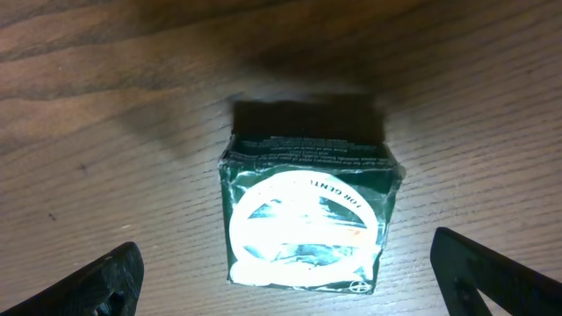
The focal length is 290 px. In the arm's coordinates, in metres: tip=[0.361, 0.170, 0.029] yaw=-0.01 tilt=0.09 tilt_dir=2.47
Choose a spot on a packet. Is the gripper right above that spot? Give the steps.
Packet: pixel (306, 215)
Going straight down, the gripper lands at: (280, 234)
Offset right in the image: about 0.009 m
Offset up in the image: about 0.009 m
Image right, in the arm's axes = (cos(yaw), sin(yaw)) = (cos(-0.01), sin(-0.01)) = (1.000, -0.010)
Image up, in the arm's axes = (-sin(yaw), cos(yaw)) = (0.010, 1.000)
Move = offset right * image right + offset up * image up = 0.009 * (1.000, -0.010) + 0.009 * (0.010, 1.000) = (0.009, 0.009) m
New position = tip + move = (0.361, 0.170) + (0.009, 0.009) = (0.370, 0.179) m
Length of the move = sqrt(0.009^2 + 0.009^2) = 0.013 m
Lined up (within 0.02 m)? 0.013 < 0.02, so yes
